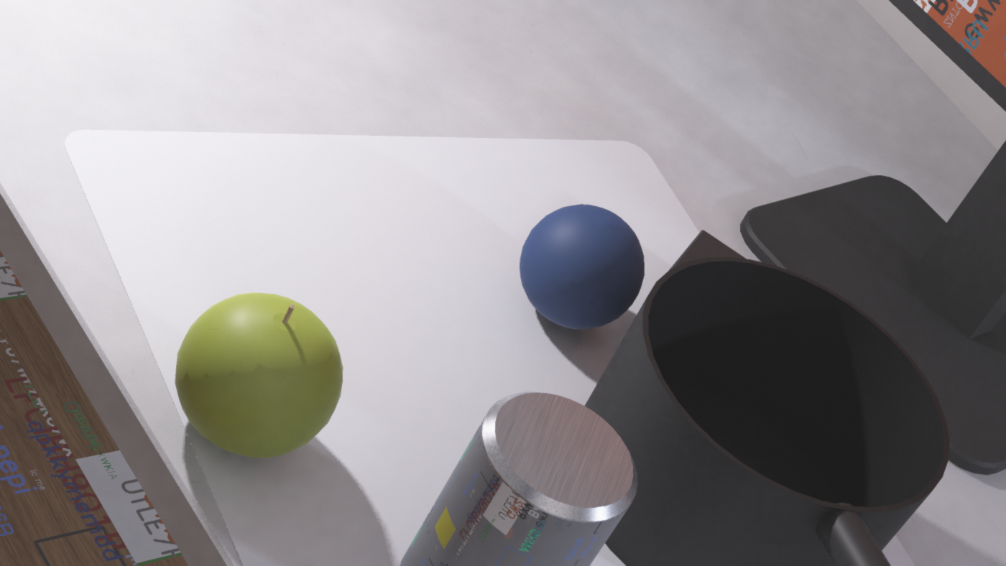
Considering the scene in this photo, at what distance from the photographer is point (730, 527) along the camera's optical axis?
1.036 m

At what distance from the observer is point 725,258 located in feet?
3.714

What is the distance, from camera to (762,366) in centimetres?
118.3

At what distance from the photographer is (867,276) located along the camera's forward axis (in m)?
1.334

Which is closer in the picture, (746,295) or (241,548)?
(241,548)

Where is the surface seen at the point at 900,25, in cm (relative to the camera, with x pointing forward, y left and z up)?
(158.6, -28.8, 18.7)

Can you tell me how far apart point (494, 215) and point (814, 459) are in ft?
0.743

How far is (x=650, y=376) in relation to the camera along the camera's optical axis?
3.424 feet

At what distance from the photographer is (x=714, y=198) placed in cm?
134.7

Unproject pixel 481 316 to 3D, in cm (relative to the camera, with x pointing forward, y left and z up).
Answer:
(117.2, 1.2, -1.8)

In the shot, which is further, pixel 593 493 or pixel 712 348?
pixel 712 348

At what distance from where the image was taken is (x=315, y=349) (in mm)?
996

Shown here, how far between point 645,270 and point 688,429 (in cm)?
25.0

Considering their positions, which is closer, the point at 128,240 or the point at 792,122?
the point at 128,240

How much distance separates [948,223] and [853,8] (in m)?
0.324

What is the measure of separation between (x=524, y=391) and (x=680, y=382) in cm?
9.8

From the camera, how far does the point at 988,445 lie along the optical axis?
1257 mm
